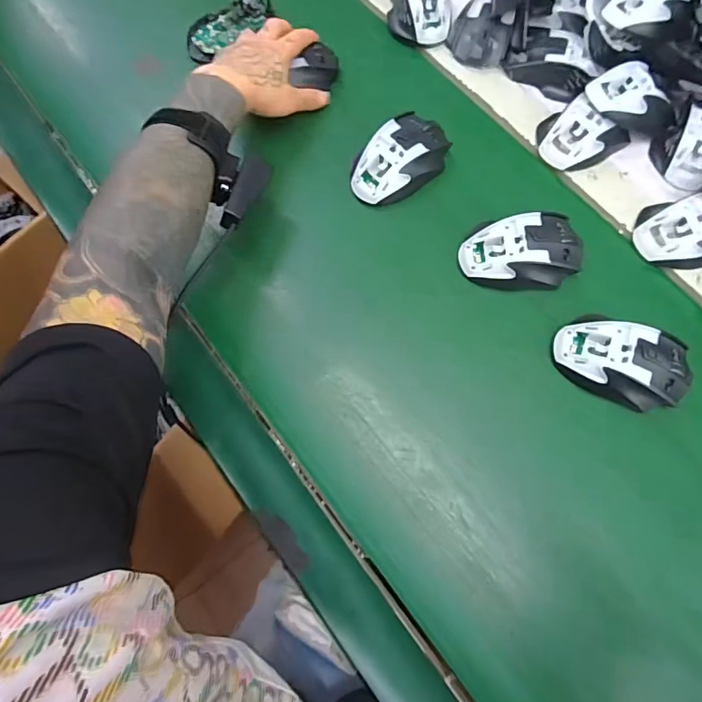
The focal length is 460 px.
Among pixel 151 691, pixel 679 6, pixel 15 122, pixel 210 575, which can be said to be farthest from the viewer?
pixel 210 575

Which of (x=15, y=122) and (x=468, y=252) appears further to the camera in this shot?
(x=15, y=122)

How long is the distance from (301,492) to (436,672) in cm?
17.6

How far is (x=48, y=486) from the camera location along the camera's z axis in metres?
0.193

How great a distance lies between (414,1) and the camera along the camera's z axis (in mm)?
524

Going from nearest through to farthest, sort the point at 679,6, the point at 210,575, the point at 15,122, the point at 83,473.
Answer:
the point at 83,473
the point at 679,6
the point at 15,122
the point at 210,575

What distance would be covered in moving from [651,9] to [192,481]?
2.369 feet

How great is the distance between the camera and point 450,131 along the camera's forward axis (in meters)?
0.512

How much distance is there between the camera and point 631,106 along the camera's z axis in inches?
18.06

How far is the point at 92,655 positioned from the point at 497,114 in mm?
576

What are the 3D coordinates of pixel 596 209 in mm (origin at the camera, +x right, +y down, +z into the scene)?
(257, -148, 476)

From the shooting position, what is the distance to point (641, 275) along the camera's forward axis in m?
0.452

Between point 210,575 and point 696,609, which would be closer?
point 696,609

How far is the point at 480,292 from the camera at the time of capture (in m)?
0.472

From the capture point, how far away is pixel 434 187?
49.3cm

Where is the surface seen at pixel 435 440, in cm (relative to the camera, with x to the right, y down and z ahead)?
(7.8, 8.2, 42.1)

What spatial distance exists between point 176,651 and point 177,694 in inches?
0.60

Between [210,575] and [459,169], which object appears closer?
[459,169]

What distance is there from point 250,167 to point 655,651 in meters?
0.546

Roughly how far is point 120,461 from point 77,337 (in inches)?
3.10

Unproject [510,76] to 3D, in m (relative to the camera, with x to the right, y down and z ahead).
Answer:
(0.185, -0.318, 0.527)

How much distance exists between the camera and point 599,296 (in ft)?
1.476

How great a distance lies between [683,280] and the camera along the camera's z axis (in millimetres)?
450
